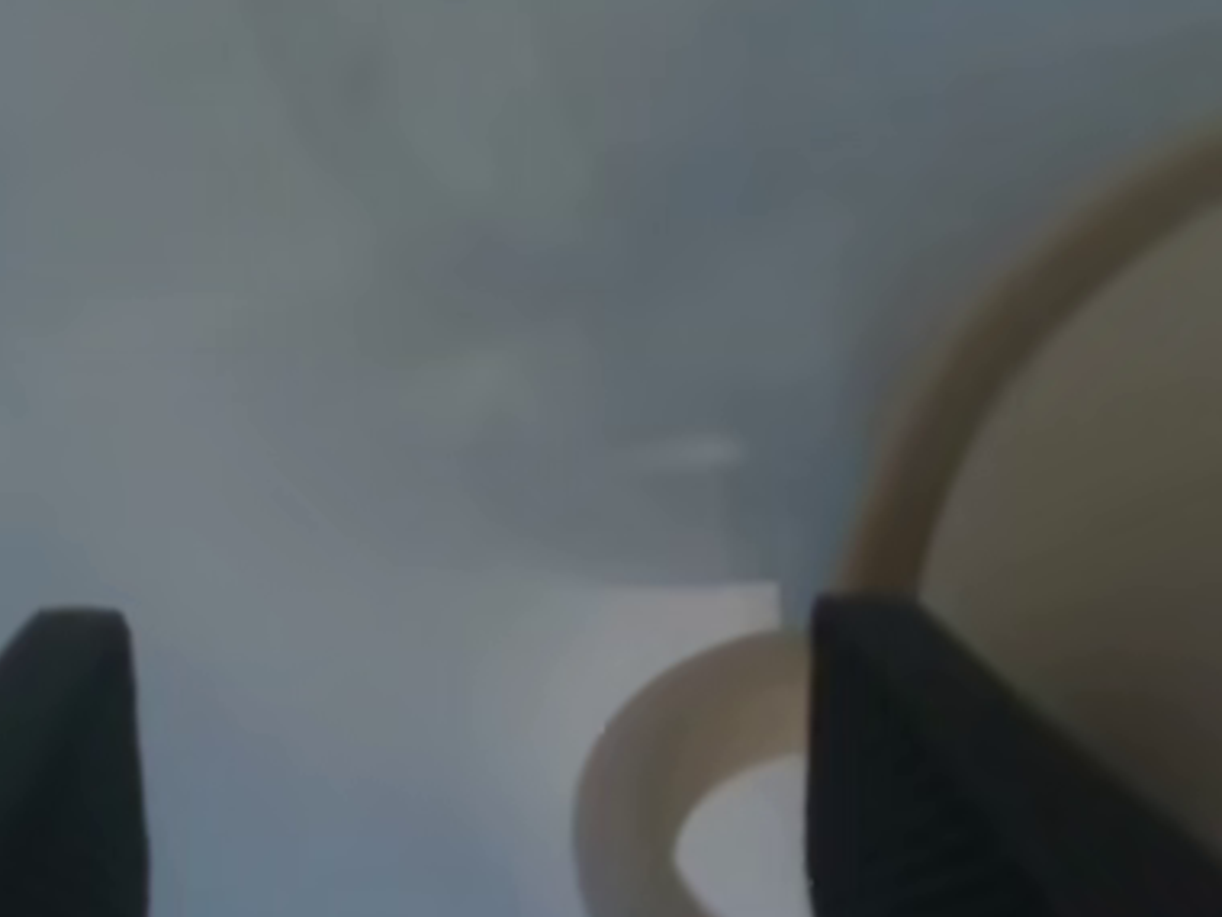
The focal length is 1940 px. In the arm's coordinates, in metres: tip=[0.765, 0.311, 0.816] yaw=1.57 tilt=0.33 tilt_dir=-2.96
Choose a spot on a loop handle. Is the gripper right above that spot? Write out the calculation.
Loop handle: pixel (625, 825)
Where the gripper would land: (493, 398)
Error right in the picture ≈ 0.014 m
Error up in the picture ≈ -0.045 m
Picture right, in the arm's axes = (cos(yaw), sin(yaw)) = (cos(1.57), sin(1.57)) = (0.001, 1.000)
Picture up, in the arm's axes = (-sin(yaw), cos(yaw)) = (-1.000, 0.001)
Move = error right · picture right + error up · picture up = 0.014 · (0.001, 1.000) + (-0.045) · (-1.000, 0.001) = (0.045, 0.014) m
Target = tip + move = (0.765, 0.311) + (0.045, 0.014) = (0.810, 0.325) m
Distance to move = √(0.045² + 0.014²) = 0.047 m
Lined up (within 0.02 m)? 0.047 ≥ 0.02, so no
